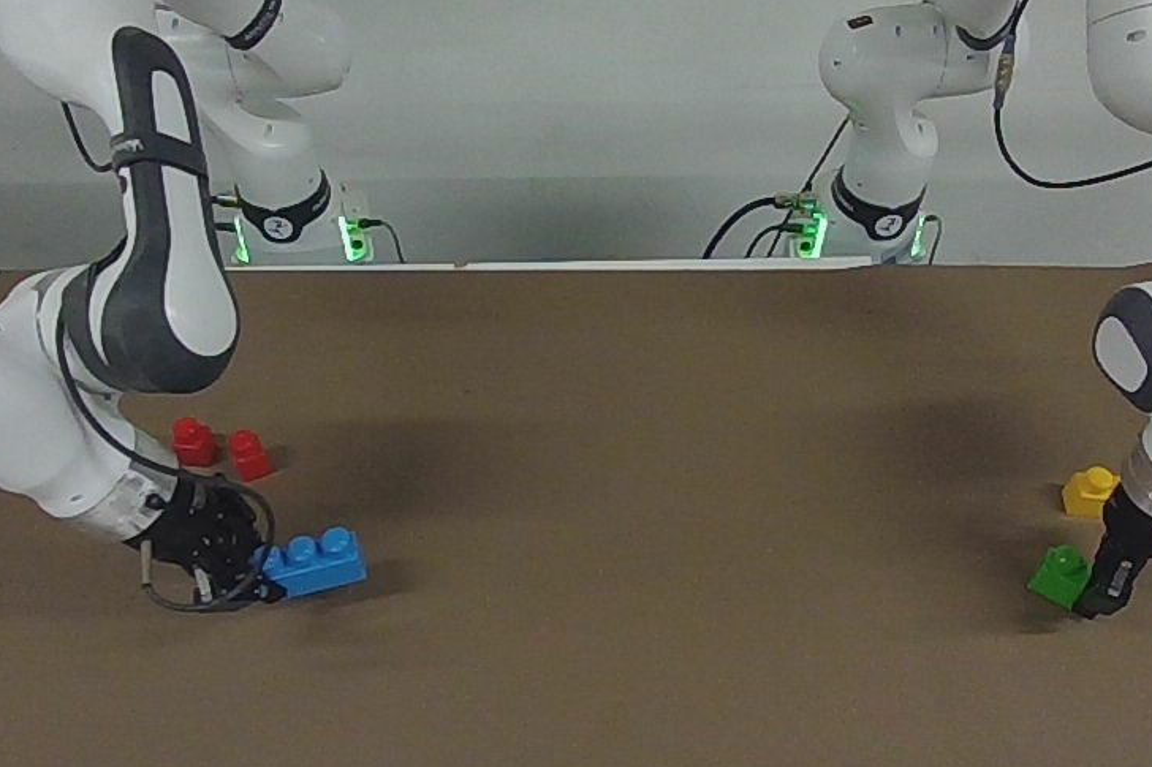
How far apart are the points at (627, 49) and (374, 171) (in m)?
0.543
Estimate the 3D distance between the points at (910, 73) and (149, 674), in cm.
104.5
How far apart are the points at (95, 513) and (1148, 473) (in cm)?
83.0
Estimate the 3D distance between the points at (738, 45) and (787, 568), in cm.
108.8
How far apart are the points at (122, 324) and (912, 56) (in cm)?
90.3
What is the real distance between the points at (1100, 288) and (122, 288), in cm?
113.1
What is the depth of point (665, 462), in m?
1.071
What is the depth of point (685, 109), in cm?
179.8
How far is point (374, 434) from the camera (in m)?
1.084
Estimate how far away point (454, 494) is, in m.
1.041
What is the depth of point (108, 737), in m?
0.883
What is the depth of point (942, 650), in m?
0.946
